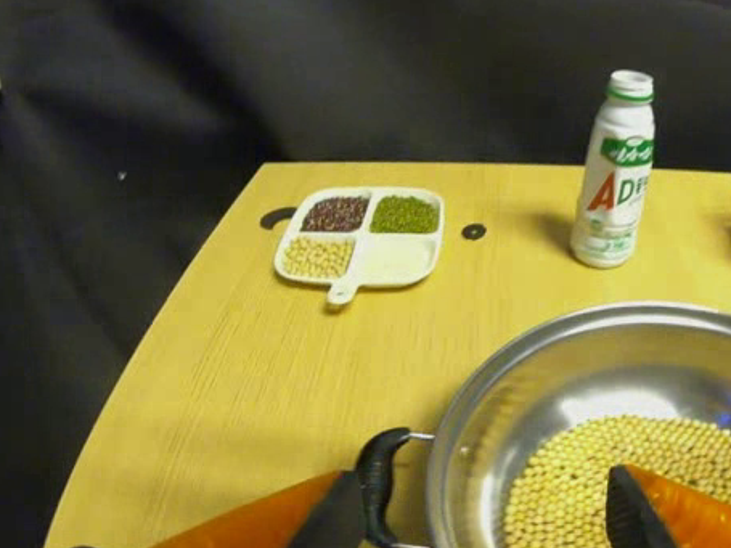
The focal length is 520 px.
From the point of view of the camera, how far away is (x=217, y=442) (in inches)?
13.66

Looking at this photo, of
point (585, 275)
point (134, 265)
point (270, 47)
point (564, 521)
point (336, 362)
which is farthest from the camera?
point (134, 265)

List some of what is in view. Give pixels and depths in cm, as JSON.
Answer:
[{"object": "steel pot", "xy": [661, 460], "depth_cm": 28.2}, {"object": "divided dish", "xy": [359, 238], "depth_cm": 50.5}, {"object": "drink bottle", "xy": [616, 171], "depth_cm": 38.7}]

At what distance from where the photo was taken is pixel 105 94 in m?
0.639

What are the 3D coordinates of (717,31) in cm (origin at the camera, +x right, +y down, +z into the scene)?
(47.2, -38.9, 51.7)

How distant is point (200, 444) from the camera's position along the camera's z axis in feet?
1.137

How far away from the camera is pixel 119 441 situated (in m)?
0.350

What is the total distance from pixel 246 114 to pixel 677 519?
27.78 inches

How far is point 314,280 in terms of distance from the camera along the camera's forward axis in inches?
18.37

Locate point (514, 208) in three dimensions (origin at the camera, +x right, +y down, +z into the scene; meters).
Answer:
(0.170, -0.086, 0.565)

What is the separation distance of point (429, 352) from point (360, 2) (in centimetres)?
49.7

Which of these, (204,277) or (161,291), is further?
(161,291)

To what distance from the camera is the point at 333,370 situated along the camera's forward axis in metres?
0.397

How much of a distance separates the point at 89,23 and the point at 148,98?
6.57 inches

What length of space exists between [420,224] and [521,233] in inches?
4.29

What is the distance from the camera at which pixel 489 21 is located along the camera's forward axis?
580 millimetres

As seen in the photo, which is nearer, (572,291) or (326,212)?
(572,291)

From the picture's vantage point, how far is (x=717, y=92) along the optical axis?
578mm
